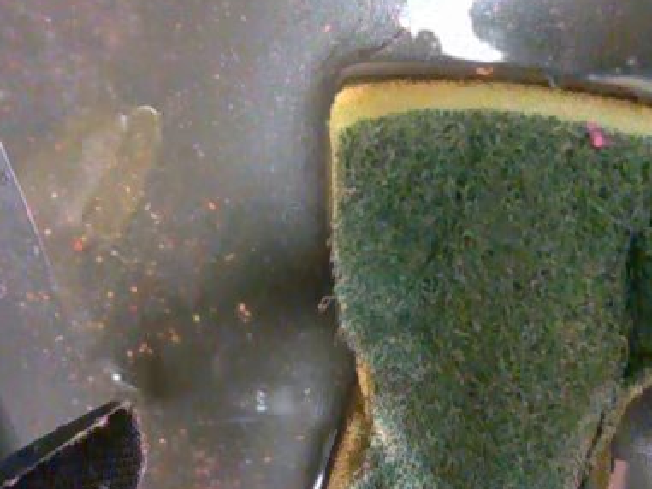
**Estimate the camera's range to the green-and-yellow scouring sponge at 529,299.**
The depth is 7.4 cm.

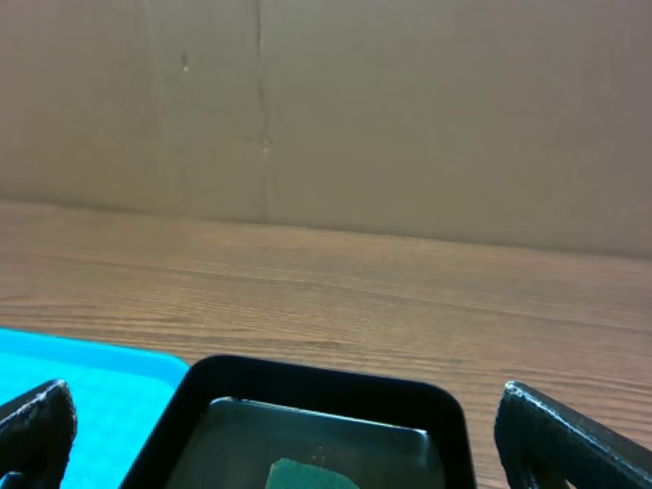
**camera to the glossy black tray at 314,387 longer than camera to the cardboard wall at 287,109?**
No

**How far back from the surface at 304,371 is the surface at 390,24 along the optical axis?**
Estimated 19.9 cm.

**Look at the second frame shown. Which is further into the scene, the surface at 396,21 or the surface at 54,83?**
The surface at 54,83 is the farther one.

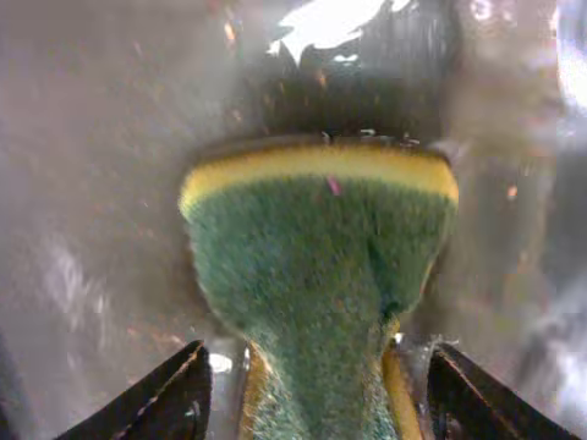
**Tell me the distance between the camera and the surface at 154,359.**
11.4 cm or so.

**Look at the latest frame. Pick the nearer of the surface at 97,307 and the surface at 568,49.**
The surface at 568,49.

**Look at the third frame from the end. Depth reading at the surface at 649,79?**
Maybe 7.7 cm.

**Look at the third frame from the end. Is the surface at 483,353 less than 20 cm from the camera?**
Yes

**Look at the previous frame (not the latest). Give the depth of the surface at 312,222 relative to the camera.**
Looks like 65.0 cm.

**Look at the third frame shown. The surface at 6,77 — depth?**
9.6 cm, roughly.

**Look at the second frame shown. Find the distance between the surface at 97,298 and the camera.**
Looks like 45.6 cm.

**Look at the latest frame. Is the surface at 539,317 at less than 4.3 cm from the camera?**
No

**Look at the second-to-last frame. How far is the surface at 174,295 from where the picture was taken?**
Roughly 46.9 cm from the viewpoint.

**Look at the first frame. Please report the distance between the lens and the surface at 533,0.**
The surface at 533,0 sits about 7.8 cm away.

